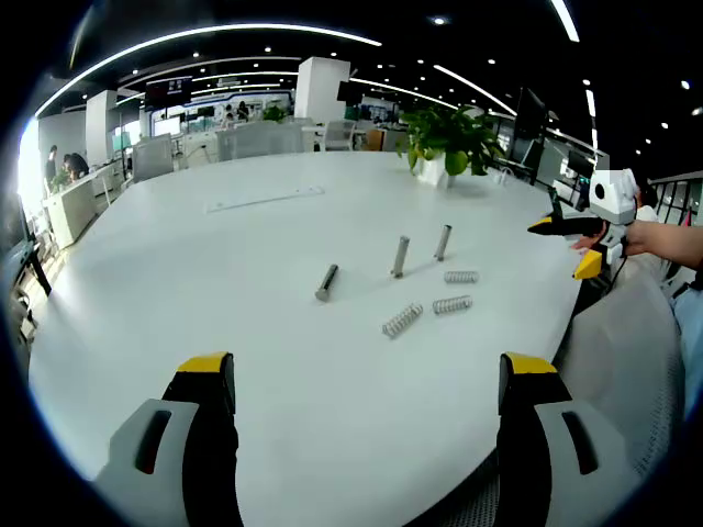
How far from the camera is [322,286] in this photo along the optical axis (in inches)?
10.63

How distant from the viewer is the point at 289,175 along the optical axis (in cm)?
69.5

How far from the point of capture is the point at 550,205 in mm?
922

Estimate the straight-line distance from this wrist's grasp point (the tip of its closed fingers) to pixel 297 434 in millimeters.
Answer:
97

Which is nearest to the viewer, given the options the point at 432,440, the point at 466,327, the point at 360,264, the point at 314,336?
the point at 432,440

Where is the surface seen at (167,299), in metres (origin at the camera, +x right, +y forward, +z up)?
(-0.254, 0.223, -0.055)

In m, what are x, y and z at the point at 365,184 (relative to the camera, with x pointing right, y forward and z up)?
(0.013, 0.660, 0.212)

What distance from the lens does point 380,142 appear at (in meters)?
4.614

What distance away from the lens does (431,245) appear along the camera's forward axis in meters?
0.397

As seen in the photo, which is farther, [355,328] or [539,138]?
[539,138]

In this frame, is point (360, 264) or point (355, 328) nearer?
point (355, 328)

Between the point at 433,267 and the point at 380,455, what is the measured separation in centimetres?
27.0

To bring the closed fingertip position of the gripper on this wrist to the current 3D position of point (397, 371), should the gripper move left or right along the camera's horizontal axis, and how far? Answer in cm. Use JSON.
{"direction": "right", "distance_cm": 3.0}

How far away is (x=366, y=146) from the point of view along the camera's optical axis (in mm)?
4482

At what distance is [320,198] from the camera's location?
0.536 metres

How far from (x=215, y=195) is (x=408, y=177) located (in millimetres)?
647

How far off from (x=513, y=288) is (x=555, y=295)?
0.340 ft

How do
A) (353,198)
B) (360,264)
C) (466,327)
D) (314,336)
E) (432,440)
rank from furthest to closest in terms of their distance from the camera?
(353,198)
(360,264)
(466,327)
(314,336)
(432,440)

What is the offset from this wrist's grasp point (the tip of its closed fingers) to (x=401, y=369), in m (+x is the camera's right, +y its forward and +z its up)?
(0.035, 0.082, -0.047)

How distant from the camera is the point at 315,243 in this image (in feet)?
1.204

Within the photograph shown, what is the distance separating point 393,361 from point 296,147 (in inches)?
44.62

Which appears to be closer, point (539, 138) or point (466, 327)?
point (466, 327)

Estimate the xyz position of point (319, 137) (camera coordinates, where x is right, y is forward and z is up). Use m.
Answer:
(-0.603, 3.010, 1.728)

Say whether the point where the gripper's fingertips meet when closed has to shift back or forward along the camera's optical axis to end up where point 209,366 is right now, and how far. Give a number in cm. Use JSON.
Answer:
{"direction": "back", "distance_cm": 3.7}

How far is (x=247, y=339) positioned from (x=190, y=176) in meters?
0.872

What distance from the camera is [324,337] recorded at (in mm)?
222

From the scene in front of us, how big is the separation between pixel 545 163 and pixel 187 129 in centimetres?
905.5
